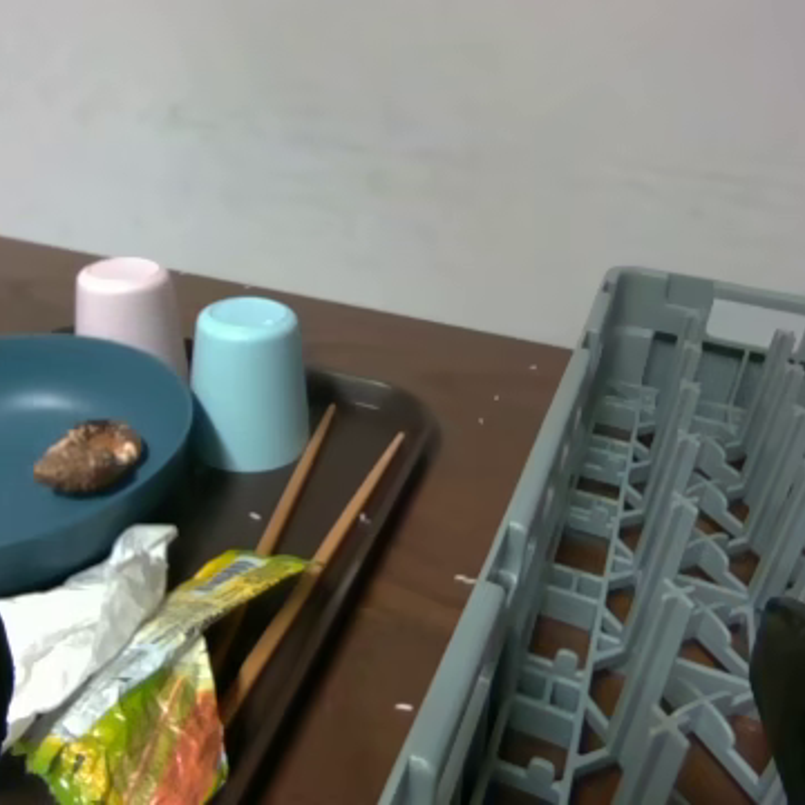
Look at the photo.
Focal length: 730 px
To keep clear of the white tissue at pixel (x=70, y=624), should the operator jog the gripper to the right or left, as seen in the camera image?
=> Right.
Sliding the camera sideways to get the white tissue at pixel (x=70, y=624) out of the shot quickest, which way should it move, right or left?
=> Right.
